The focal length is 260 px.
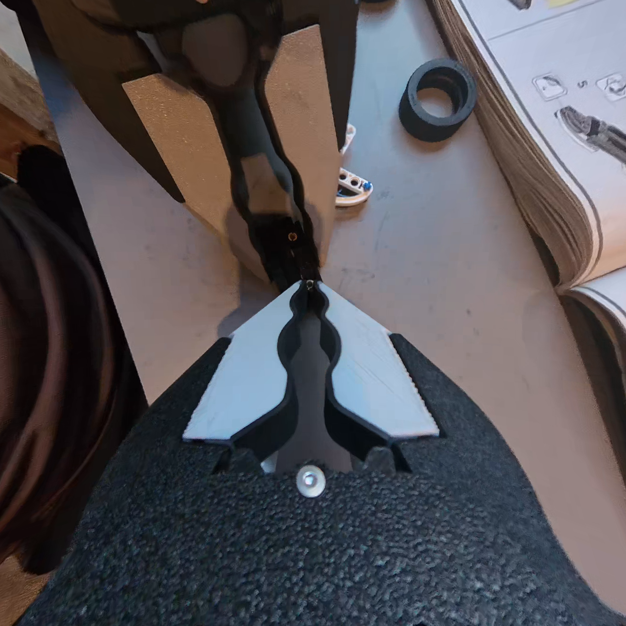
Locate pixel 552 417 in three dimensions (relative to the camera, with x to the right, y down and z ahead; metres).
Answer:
(0.153, 0.066, 0.167)

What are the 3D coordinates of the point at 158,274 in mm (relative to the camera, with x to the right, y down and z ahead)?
(-98, -24, 167)

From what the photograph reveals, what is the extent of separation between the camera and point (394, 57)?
17.1cm

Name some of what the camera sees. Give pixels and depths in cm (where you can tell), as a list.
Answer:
- thick open instruction book (542, 135): 14.5 cm
- black assembly (288, 244): 16.0 cm
- tiny tan pin (309, 284)

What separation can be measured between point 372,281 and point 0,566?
3.975 feet

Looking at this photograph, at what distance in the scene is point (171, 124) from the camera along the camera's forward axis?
3.80 inches

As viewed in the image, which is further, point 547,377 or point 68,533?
point 68,533

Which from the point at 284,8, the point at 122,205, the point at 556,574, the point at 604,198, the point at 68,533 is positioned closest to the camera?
the point at 556,574

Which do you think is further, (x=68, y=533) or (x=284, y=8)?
(x=68, y=533)

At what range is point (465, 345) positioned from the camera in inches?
6.61

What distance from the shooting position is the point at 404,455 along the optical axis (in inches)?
2.37

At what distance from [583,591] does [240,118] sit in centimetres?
23.1

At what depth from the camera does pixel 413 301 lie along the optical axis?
16.8cm

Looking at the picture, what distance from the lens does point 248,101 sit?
6.69 inches

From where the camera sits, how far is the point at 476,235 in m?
0.17

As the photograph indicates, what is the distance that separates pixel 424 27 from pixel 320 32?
140 millimetres

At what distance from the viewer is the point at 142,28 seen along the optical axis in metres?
0.08

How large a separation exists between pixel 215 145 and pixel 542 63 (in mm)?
195
